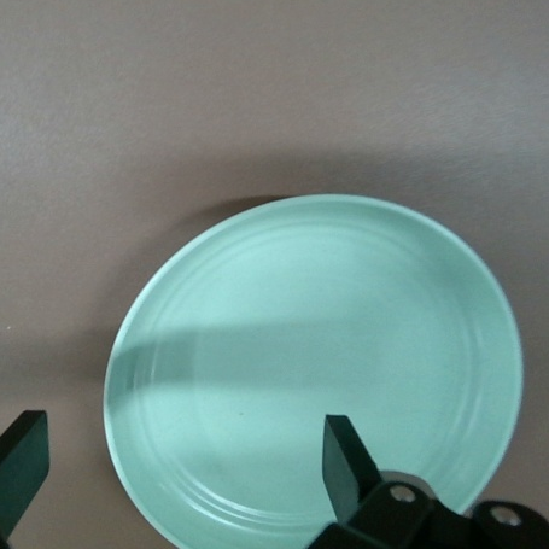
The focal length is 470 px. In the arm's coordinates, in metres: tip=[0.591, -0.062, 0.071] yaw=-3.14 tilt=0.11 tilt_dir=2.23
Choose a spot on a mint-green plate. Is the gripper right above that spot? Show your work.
Mint-green plate: at (333, 333)
Going straight down, the gripper lands at: (185, 364)
Offset right in the image ≈ 0.075 m
Offset up in the image ≈ 0.014 m
Image right, in the arm's axes = (cos(yaw), sin(yaw)) = (cos(-3.14), sin(-3.14)) = (-1.000, -0.002)
Image up, in the arm's axes = (-sin(yaw), cos(yaw)) = (0.002, -1.000)
Move = offset right × image right + offset up × image up = 0.075 × (-1.000, -0.002) + 0.014 × (0.002, -1.000) = (-0.075, -0.014) m
Target = tip + move = (0.591, -0.062) + (-0.075, -0.014) = (0.516, -0.076) m
Distance to move = √((-0.075)² + (-0.014)²) = 0.076 m
Lined up (within 0.02 m)? 0.076 ≥ 0.02, so no
